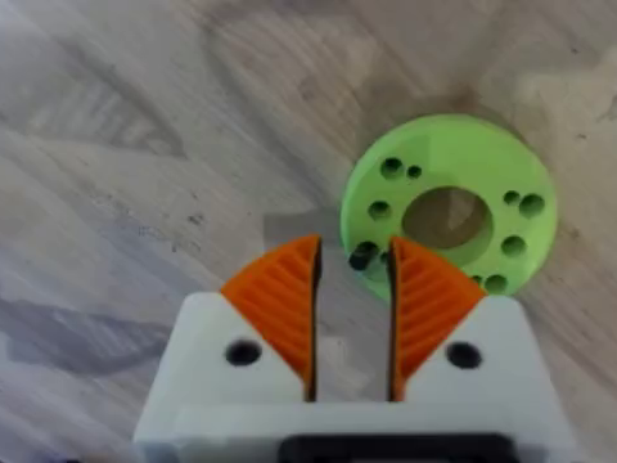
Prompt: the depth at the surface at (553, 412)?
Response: 11.0 cm

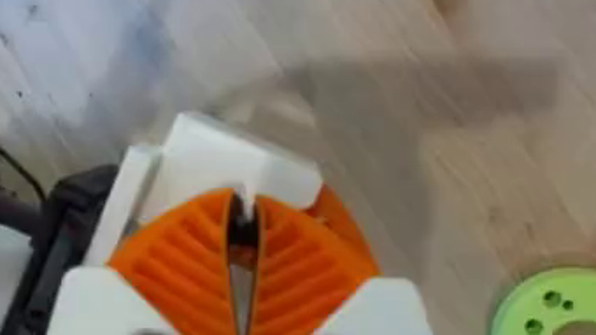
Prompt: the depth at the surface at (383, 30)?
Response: 37.6 cm

